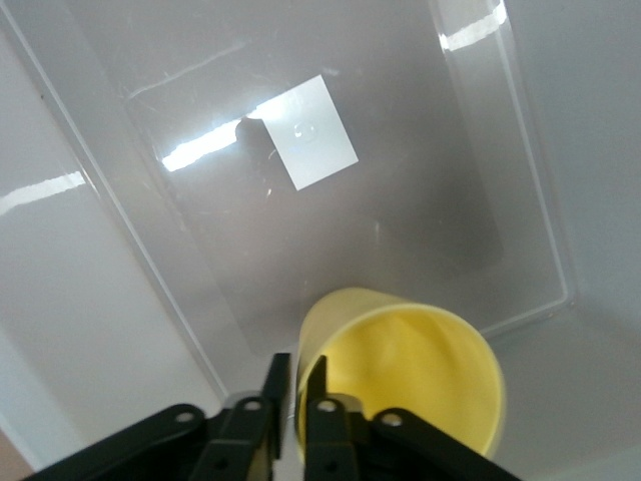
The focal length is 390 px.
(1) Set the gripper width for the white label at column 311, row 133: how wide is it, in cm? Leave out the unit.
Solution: 3.5
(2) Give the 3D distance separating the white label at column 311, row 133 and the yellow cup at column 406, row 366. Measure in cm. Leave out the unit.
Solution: 12.9
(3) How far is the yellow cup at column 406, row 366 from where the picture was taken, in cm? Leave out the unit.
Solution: 20.2
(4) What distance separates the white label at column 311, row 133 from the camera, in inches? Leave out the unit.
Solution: 7.6
